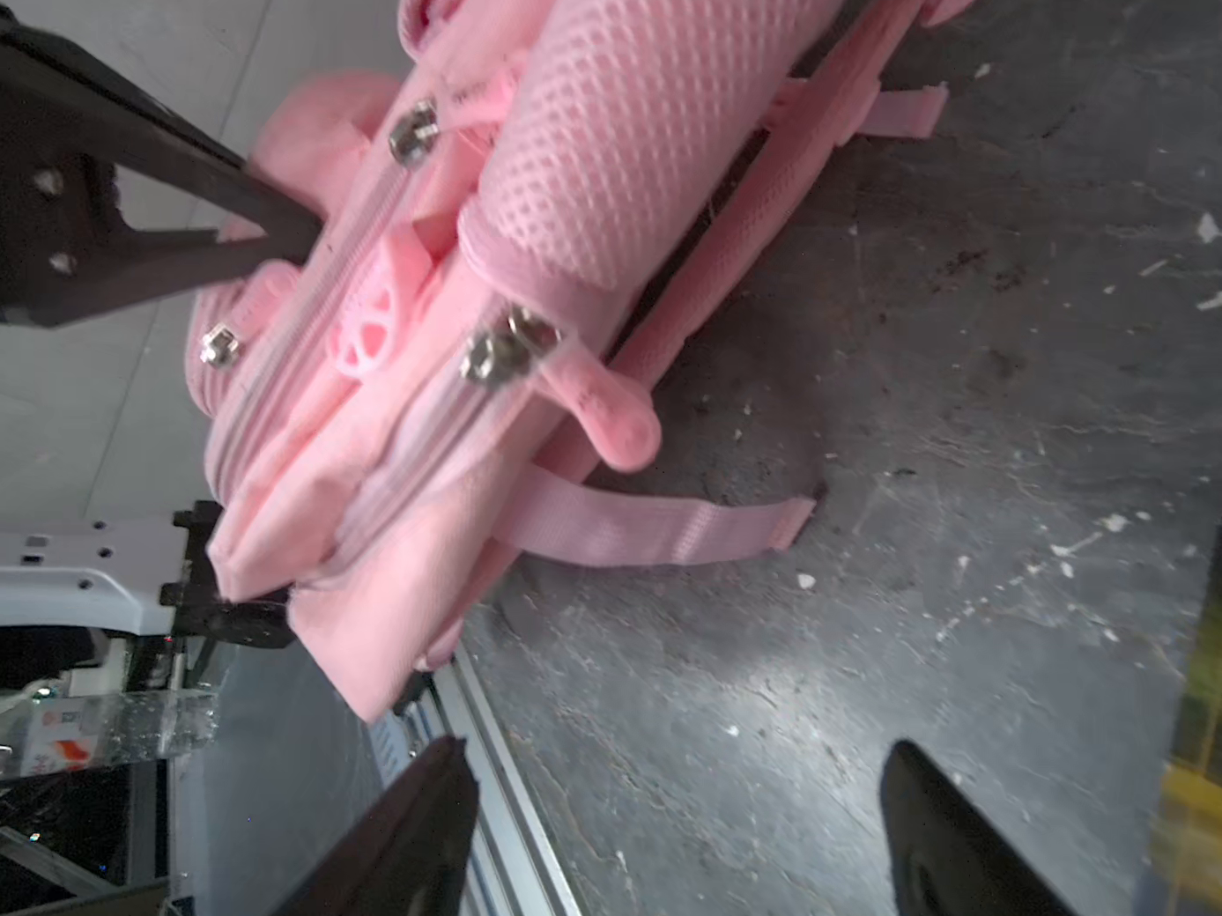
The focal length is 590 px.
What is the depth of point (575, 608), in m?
0.349
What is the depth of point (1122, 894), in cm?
17.4
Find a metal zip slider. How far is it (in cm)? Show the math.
Position in the image: (520, 341)
Edge pixels: (471, 381), (540, 318)
Apparent size = sqrt((540 - 471)**2 + (381 - 318)**2) = 93 px
Real size ~ 2.1 cm
Distance = focal length * real size / apparent size = 590 * 2.1 / 93 = 13.3 cm
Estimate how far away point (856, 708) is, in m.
0.232
